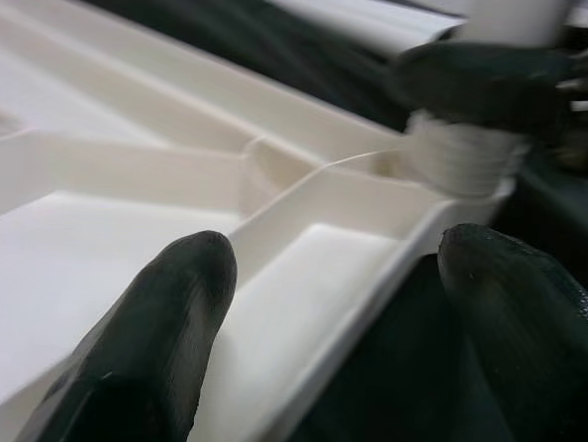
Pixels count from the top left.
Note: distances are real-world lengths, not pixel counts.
what is distance between point 505,406 and point 496,281

1 inch

how far apart point 516,248 and point 141,275
(A) 3 inches
(B) 2 inches
(C) 4 inches
(D) 6 inches

A

Estimate depth: point 195,363.

3 inches

Distance of point 516,248 from the lens?
(A) 3 inches
(B) 2 inches
(C) 1 inch

A

Find the distance between point 141,275 and the camera.
(A) 2 inches
(B) 3 inches
(C) 5 inches

B

Estimate the distance from the camera to point 496,281.
(A) 5 inches
(B) 3 inches
(C) 9 inches

B

I want to know how far point 100,346 is from the camera.
(A) 4 inches
(B) 2 inches

B

What's the depth of point 505,406 in this frame?

3 inches

